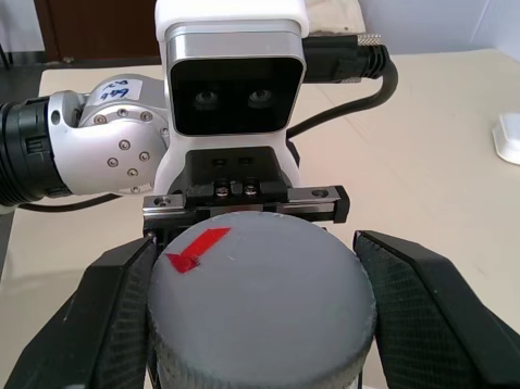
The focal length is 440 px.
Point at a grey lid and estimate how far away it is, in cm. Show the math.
Location: (263, 322)
Endpoints: (151, 313), (374, 313)
Apparent size = 374 − 151 = 223 px
Actual size ≈ 4.4 cm
Depth = focal length × actual size / apparent size = 440 × 4.4 / 223 = 8.7 cm
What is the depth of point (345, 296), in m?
0.086
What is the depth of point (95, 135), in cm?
22.2
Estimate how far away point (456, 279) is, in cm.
7.1
